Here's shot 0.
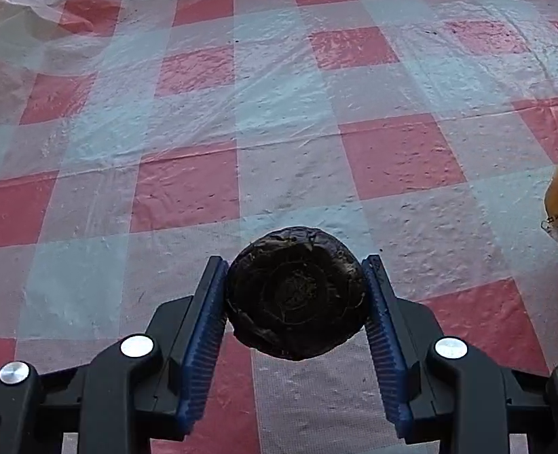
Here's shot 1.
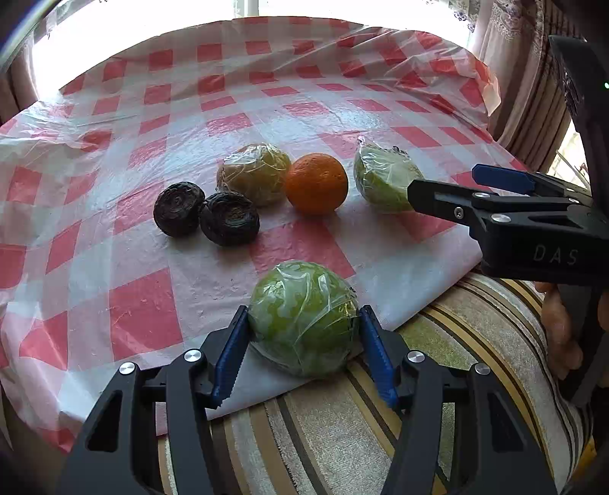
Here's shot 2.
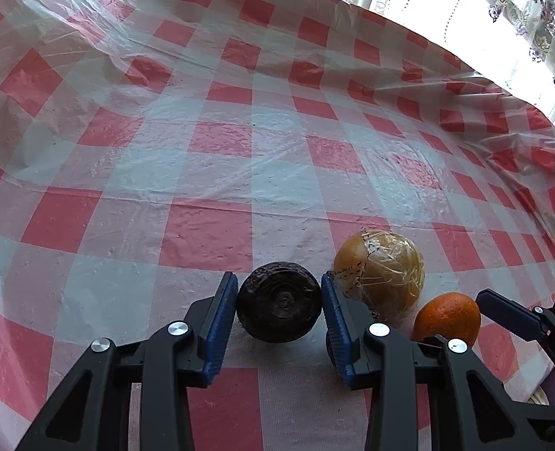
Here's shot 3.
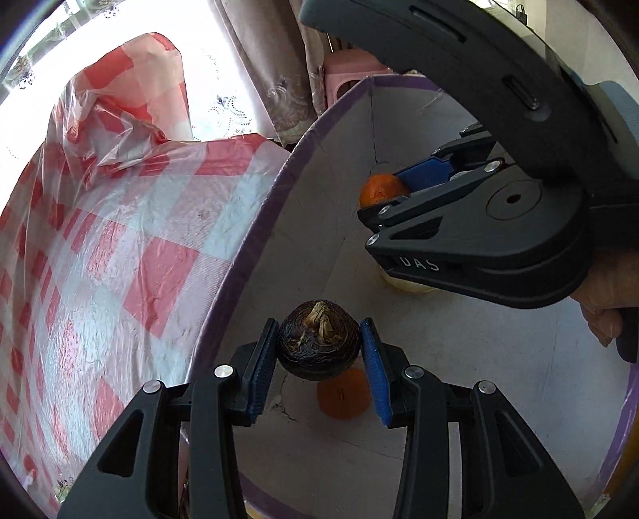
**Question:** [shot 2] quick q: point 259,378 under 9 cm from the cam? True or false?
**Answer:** False.

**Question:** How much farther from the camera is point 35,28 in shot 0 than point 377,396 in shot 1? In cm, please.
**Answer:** 19

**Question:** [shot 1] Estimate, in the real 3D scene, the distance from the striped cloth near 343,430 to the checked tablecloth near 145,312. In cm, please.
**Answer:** 14

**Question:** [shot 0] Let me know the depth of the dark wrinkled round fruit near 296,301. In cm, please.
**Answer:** 11

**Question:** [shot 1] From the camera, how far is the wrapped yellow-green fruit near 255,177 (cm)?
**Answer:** 16

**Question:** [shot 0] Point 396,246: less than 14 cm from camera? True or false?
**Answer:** False.

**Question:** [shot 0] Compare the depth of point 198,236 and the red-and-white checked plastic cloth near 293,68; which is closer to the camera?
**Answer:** point 198,236

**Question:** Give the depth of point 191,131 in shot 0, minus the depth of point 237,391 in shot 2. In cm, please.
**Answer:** 13

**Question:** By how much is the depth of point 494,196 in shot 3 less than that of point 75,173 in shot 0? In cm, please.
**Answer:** 18

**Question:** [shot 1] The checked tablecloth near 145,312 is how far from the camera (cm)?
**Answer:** 12

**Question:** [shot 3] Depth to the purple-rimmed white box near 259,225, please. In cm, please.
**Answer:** 12

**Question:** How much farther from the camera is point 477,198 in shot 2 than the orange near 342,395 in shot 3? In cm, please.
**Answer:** 14

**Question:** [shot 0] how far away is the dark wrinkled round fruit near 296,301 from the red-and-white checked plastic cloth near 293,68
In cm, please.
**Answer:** 20

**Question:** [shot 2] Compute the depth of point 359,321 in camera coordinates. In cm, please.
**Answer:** 9

